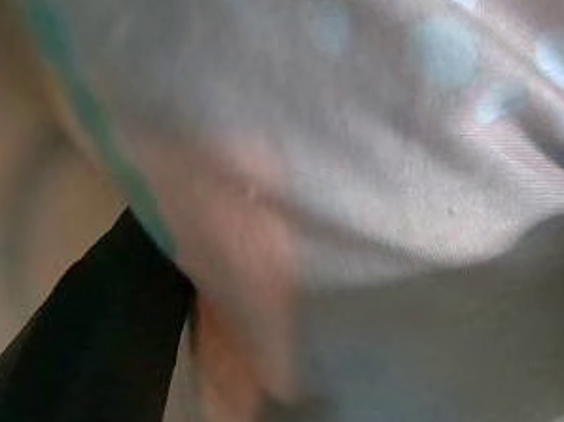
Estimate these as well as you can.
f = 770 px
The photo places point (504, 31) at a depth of seven centimetres.
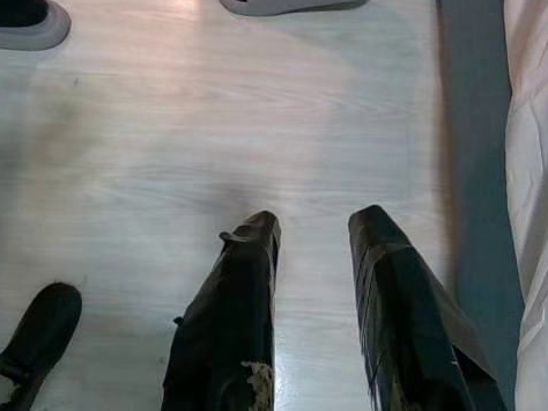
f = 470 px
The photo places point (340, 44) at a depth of seventy-five centimetres.
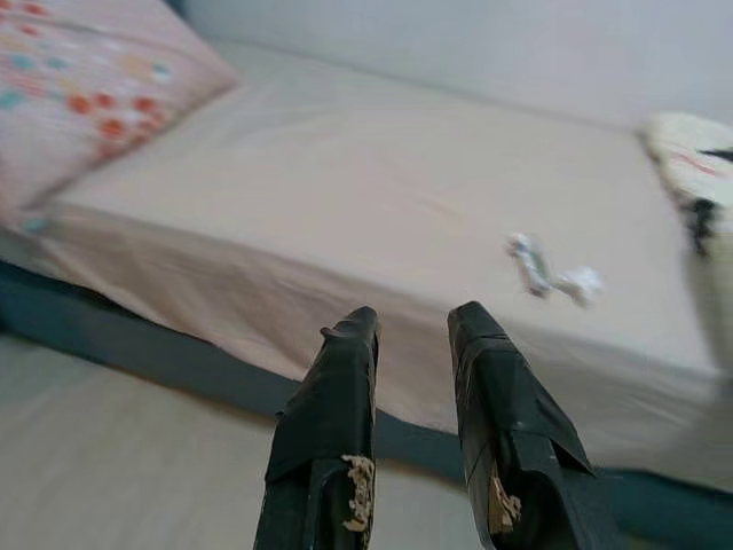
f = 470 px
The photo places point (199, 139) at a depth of eighty-eight centimetres.
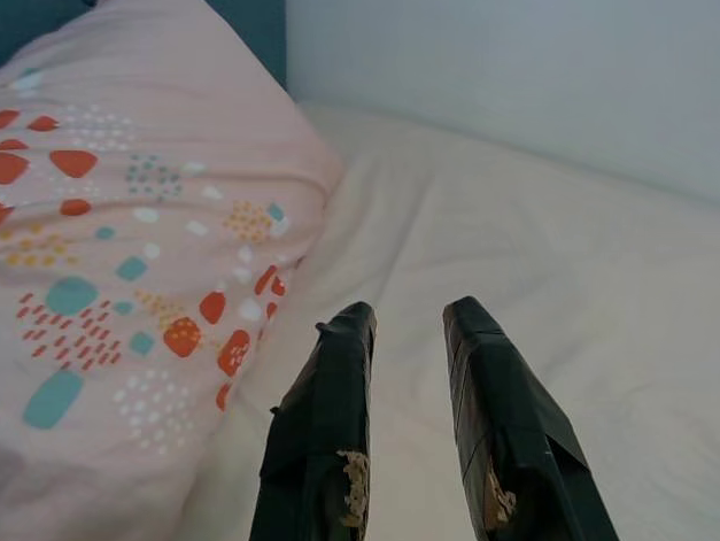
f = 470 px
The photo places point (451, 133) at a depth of eighty-nine centimetres.
